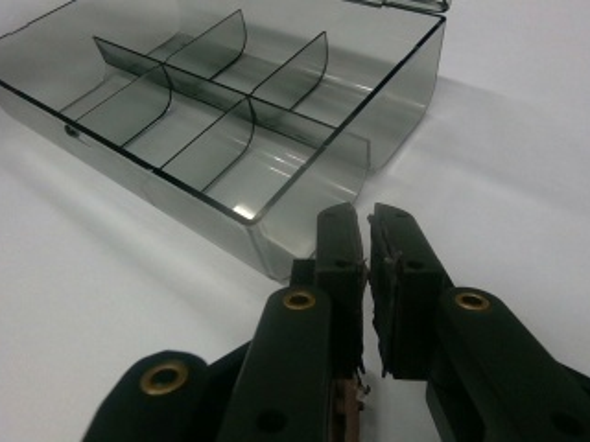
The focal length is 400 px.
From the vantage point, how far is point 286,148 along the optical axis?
18.7cm

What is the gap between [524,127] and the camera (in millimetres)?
177

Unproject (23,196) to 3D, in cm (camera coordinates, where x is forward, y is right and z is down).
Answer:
(20.1, -13.0, -1.2)

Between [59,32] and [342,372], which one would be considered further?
[59,32]

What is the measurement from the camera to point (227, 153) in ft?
0.628

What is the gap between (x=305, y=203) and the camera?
129 millimetres

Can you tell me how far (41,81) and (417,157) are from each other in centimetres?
20.0

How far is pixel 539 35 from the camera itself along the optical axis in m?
0.217

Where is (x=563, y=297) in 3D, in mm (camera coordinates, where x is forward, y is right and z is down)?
(129, 91, 26)

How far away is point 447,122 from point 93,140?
0.494ft

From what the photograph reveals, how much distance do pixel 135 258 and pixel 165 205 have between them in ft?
0.084

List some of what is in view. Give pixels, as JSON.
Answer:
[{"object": "divided clear box", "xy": [209, 118]}]

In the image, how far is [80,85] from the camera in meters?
0.237

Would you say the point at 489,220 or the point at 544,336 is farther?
the point at 489,220

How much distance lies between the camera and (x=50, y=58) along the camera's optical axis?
218mm

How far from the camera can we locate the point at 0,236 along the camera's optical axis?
18.7cm

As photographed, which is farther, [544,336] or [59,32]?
[59,32]

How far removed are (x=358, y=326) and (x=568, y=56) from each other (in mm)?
214
